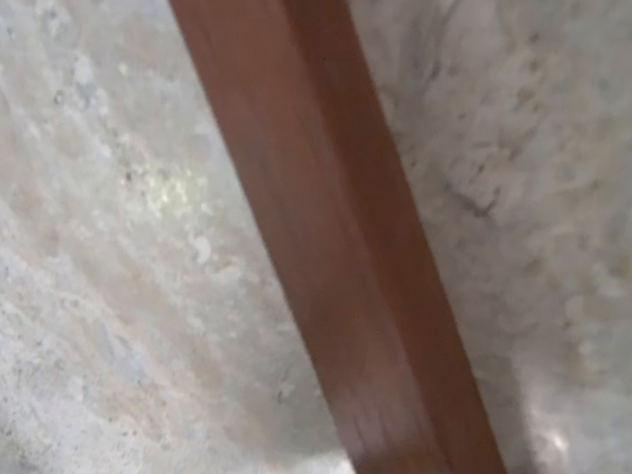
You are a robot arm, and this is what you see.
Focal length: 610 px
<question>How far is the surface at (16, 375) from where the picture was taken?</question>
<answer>14.5 cm</answer>
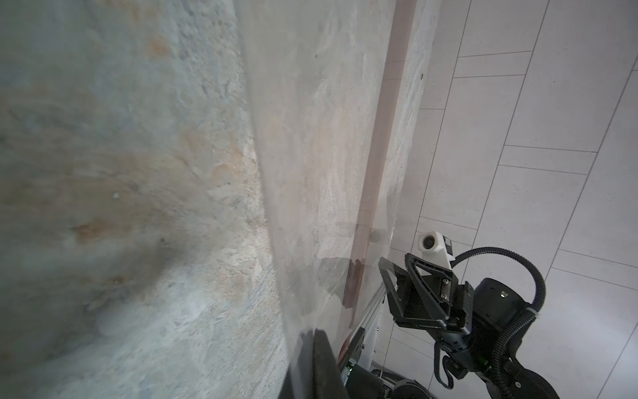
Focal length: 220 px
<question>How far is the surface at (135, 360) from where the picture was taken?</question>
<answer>8.9 cm</answer>
